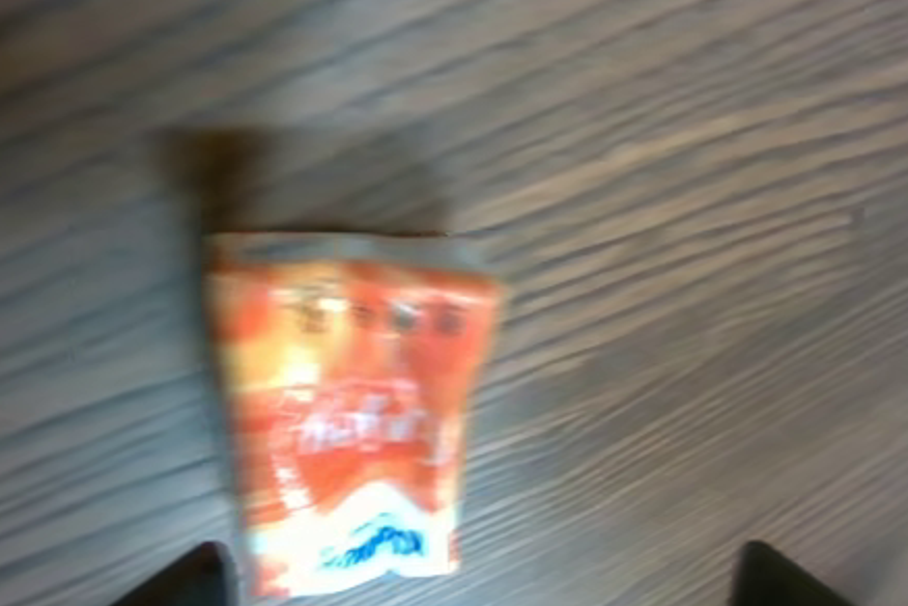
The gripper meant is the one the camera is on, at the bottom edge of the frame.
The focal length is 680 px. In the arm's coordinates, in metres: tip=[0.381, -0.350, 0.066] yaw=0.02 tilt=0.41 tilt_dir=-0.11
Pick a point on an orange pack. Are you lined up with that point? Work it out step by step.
Orange pack: pixel (353, 314)
Going straight down, the gripper lands at: (383, 428)
Gap right in the picture ≈ -0.003 m
Gap up in the picture ≈ 0.022 m
Picture right, in the arm's axes = (cos(yaw), sin(yaw)) = (cos(0.02), sin(0.02)) = (1.000, 0.020)
Picture up, in the arm's axes = (-sin(yaw), cos(yaw)) = (-0.020, 1.000)
Move = gap right · picture right + gap up · picture up = -0.003 · (1.000, 0.020) + 0.022 · (-0.020, 1.000) = (-0.003, 0.022) m
Goal = tip + move = (0.381, -0.350) + (-0.003, 0.022) = (0.378, -0.328) m
Length of the move = √((-0.003)² + 0.022²) = 0.022 m
Lined up (within 0.02 m)? 0.022 ≥ 0.02, so no
